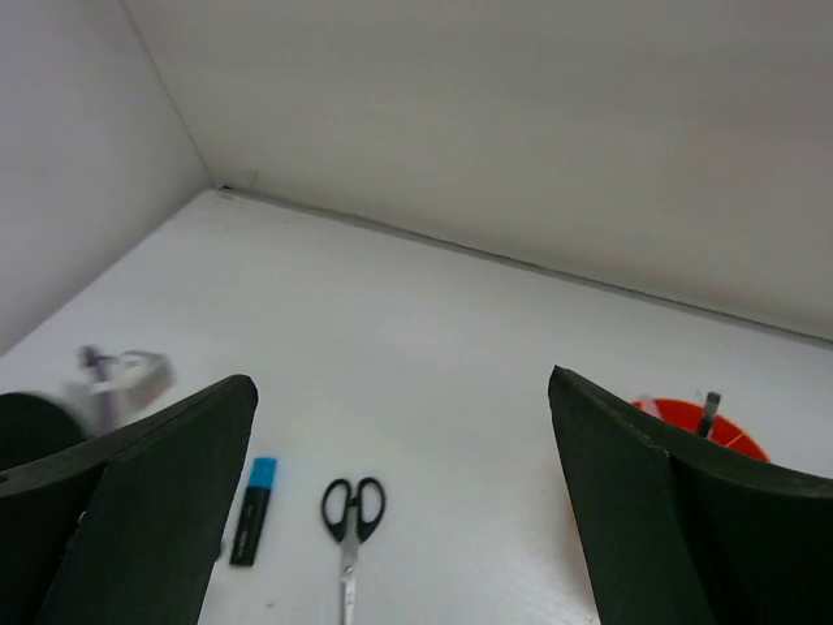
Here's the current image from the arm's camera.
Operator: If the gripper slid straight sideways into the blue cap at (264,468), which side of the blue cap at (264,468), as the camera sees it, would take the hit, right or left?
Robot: right
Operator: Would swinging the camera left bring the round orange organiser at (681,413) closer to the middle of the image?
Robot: no
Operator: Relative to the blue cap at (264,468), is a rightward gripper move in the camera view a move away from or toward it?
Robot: away from
